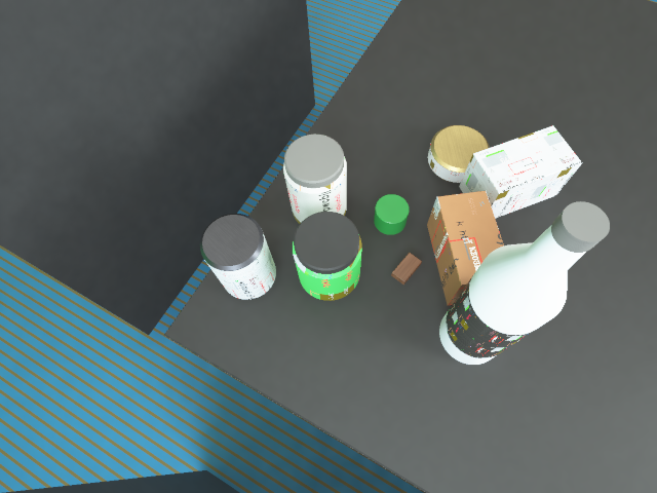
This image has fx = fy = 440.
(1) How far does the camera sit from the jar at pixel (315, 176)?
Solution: approx. 0.523 m
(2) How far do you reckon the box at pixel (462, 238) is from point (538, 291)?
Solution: approx. 0.189 m
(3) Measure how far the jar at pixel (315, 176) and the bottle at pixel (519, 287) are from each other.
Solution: approx. 0.264 m
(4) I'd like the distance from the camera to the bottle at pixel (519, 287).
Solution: approx. 0.357 m
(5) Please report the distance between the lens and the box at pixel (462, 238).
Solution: approx. 0.535 m
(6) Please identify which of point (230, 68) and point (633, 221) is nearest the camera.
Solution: point (633, 221)
